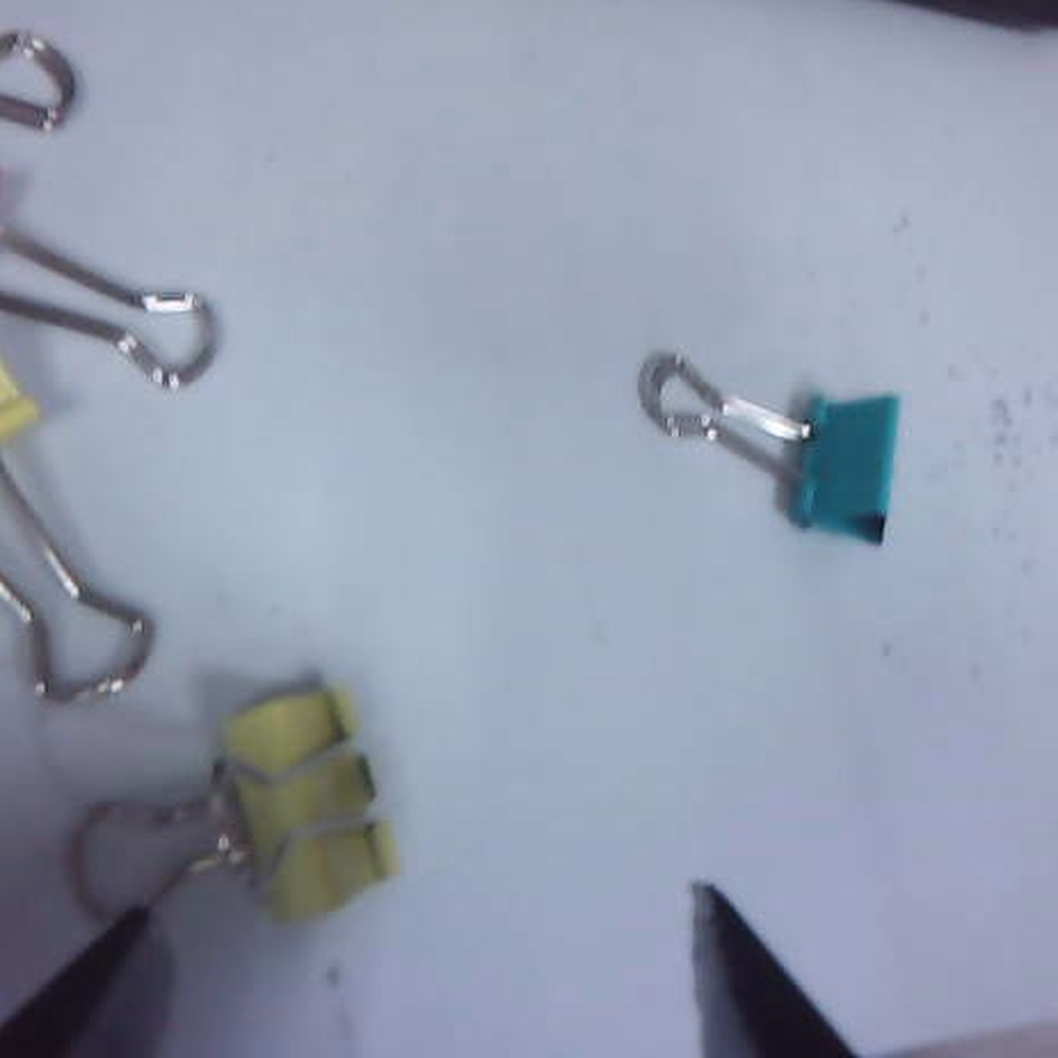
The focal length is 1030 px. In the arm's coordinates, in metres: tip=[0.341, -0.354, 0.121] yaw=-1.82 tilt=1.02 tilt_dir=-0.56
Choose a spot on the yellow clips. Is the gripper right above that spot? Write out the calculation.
Yellow clips: at (309, 800)
Spot straight below the gripper: (306, 943)
Error right in the picture: about -0.004 m
Error up in the picture: about 0.016 m
Picture right, in the arm's axes = (cos(yaw), sin(yaw)) = (cos(-1.82), sin(-1.82)) = (-0.247, -0.969)
Picture up, in the arm's axes = (-sin(yaw), cos(yaw)) = (0.969, -0.247)
Move = error right * picture right + error up * picture up = -0.004 * (-0.247, -0.969) + 0.016 * (0.969, -0.247) = (0.016, 0.000) m
Target = tip + move = (0.341, -0.354) + (0.016, 0.000) = (0.357, -0.354) m
Length of the move = sqrt(0.016^2 + 0.000^2) = 0.016 m
Lined up (within 0.02 m)? 0.016 < 0.02, so yes
